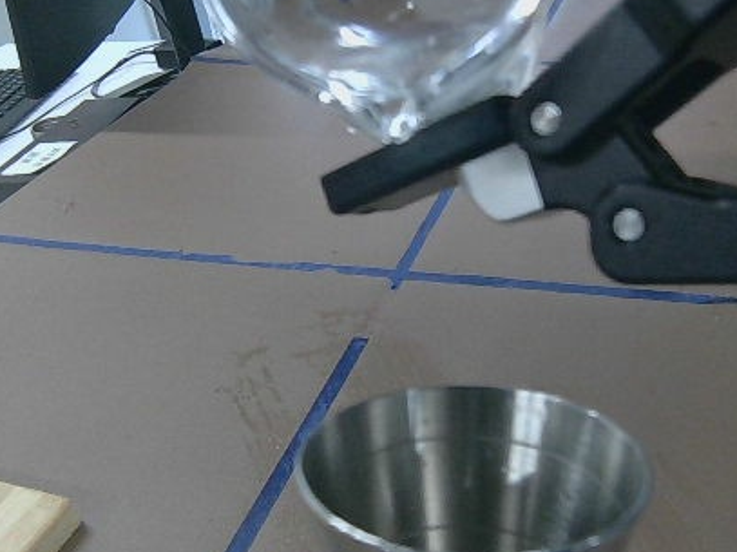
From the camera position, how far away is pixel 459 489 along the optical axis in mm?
196

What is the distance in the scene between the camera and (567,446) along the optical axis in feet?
0.616

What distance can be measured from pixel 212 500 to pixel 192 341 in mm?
143

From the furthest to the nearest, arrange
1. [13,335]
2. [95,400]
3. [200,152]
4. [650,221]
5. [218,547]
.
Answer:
[200,152] → [13,335] → [95,400] → [218,547] → [650,221]

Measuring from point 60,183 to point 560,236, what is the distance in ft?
1.522

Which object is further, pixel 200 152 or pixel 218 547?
pixel 200 152

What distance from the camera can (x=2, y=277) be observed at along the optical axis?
25.49 inches

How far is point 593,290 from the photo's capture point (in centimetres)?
52.3

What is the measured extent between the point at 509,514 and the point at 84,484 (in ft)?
1.036

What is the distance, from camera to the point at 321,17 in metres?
0.141

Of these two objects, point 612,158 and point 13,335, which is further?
point 13,335

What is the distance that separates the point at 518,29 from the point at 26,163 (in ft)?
2.904

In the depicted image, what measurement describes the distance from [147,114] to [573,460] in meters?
0.797

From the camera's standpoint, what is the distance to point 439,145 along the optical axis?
0.478 ft

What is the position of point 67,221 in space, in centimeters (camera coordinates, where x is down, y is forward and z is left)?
(-4.5, 71.5, 25.1)

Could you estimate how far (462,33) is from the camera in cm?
13.8

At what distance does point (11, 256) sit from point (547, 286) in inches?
16.59

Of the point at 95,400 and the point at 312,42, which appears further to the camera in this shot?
the point at 95,400

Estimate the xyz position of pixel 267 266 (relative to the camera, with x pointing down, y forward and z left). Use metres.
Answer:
(-0.006, 0.607, 0.073)

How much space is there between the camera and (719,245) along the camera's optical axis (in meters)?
0.117

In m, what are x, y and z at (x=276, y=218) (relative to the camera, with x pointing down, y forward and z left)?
(-0.045, 0.666, 0.072)

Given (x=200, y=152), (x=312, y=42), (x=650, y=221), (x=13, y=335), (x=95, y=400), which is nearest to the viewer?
(x=650, y=221)

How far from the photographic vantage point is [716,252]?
4.61 inches
